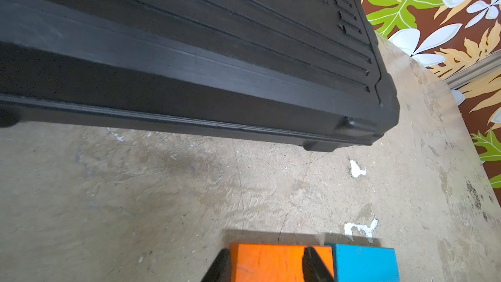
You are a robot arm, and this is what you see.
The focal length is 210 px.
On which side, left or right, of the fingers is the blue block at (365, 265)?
right
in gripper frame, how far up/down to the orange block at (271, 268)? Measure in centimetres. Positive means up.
-5.2
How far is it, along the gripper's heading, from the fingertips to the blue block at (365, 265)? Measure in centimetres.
6.1
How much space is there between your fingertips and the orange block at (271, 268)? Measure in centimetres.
6.0
